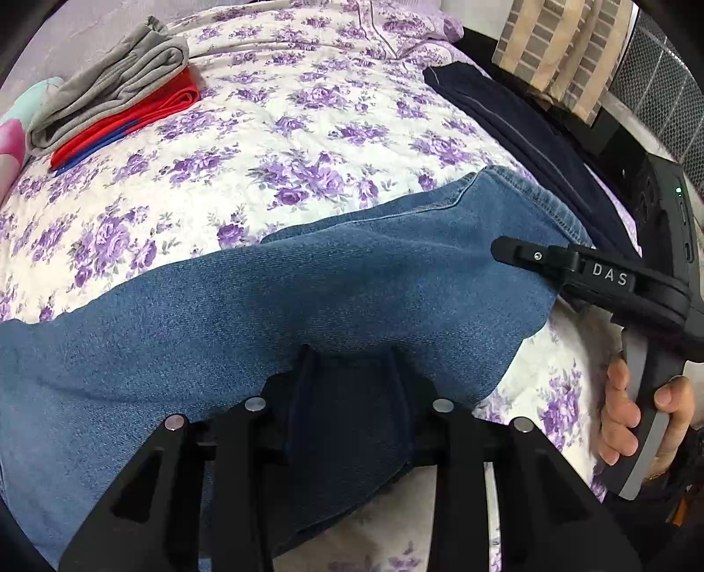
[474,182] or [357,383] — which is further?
[474,182]

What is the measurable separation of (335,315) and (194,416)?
76mm

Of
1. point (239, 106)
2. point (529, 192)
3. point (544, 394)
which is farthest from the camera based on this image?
point (239, 106)

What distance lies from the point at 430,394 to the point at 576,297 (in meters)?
0.152

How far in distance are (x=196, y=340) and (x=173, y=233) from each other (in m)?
0.081

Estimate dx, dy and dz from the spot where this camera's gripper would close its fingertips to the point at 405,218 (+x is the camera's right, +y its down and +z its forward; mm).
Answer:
(32, -75, 18)

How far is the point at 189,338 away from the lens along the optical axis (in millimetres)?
97

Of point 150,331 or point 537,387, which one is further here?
point 537,387

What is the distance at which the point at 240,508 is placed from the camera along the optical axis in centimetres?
3.9

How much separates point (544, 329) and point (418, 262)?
10.8 centimetres

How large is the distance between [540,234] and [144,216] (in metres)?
0.285

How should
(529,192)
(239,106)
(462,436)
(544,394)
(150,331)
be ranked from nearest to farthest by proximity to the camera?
(462,436)
(150,331)
(544,394)
(529,192)
(239,106)

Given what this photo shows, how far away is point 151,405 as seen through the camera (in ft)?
0.277

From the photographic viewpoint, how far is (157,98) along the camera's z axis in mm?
199

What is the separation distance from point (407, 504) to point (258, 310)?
0.105 m

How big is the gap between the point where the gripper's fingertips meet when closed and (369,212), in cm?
9.1

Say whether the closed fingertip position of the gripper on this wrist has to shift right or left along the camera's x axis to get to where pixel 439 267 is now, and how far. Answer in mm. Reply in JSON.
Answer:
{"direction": "right", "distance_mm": 47}

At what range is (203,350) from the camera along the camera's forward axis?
98 millimetres

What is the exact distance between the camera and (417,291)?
0.417ft

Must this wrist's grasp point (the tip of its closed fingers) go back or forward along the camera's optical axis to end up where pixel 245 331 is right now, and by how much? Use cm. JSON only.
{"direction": "back", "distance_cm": 2.6}

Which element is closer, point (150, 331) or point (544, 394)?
point (150, 331)

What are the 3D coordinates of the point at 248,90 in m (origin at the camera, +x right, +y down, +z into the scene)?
(-0.127, -0.250, 0.255)

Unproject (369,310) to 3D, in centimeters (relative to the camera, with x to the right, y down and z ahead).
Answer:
(0.9, 1.0, 11.9)

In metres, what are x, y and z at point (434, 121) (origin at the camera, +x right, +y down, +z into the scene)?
(0.103, -0.206, 0.275)

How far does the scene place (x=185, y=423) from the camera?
0.206 ft

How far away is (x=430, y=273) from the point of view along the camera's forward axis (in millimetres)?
133

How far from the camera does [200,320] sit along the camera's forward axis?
9.9cm
